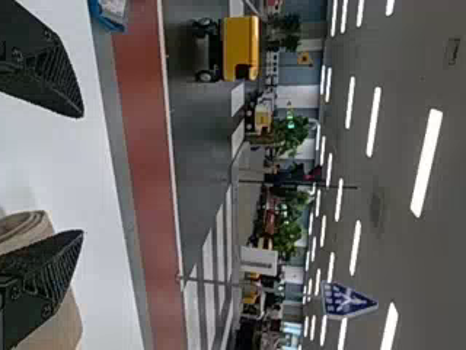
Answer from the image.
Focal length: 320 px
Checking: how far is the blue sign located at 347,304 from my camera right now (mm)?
Approximately 3010 mm.
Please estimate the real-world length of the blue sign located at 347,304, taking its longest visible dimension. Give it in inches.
About 21.5 in.
